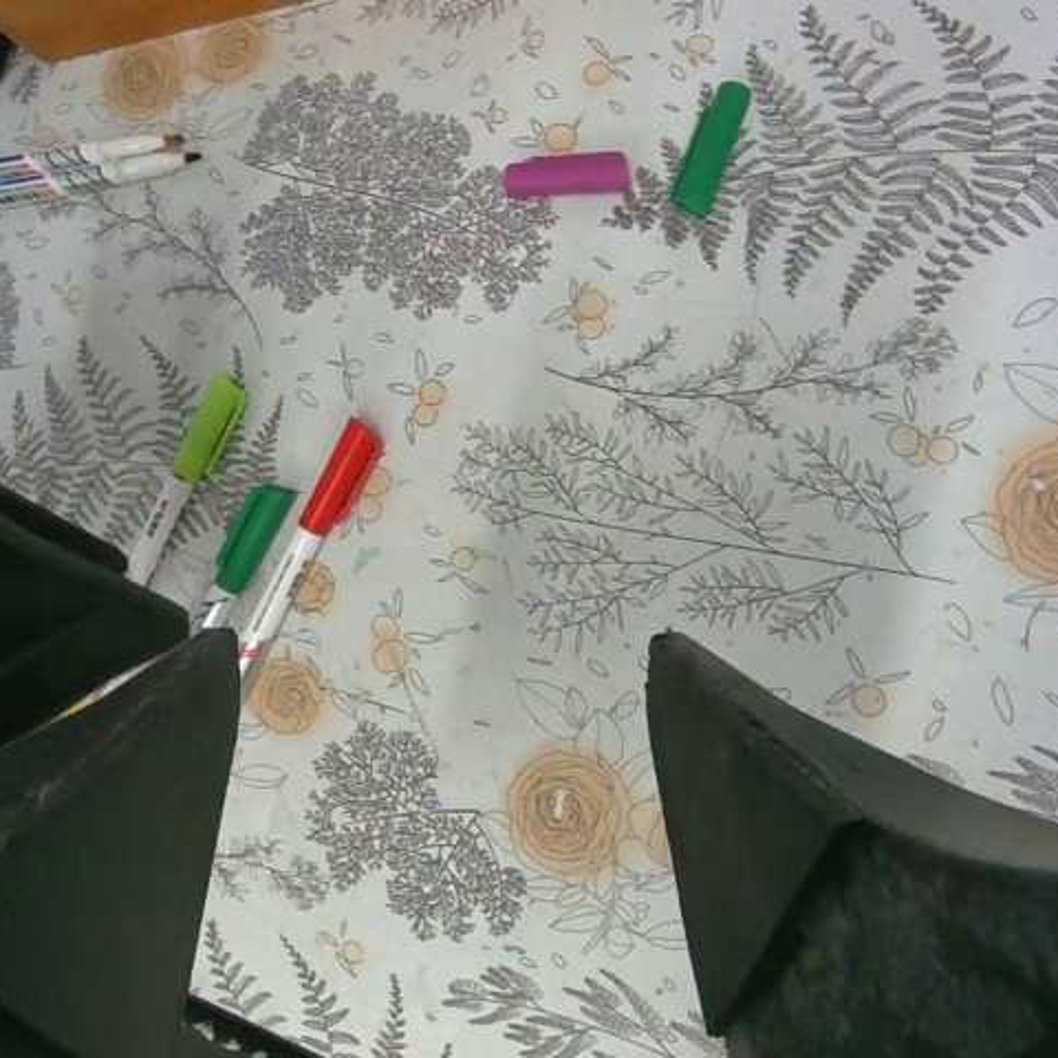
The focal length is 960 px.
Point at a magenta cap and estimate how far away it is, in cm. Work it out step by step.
Position in the image: (578, 175)
Opposite edges: (505, 177), (628, 172)
Size in pixels = √((628 - 505)² + (177 - 172)²) = 123 px
Physical size ≈ 4.1 cm
Depth = focal length × physical size / size in pixels = 960 × 4.1 / 123 = 32.0 cm
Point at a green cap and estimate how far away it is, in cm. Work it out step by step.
Position in the image: (721, 122)
Opposite edges: (687, 209), (737, 82)
Size in pixels = √((737 - 687)² + (209 - 82)²) = 136 px
Physical size ≈ 4.2 cm
Depth = focal length × physical size / size in pixels = 960 × 4.2 / 136 = 29.6 cm
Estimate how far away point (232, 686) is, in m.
0.143
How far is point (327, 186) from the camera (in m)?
0.352
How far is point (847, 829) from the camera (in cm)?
7.5
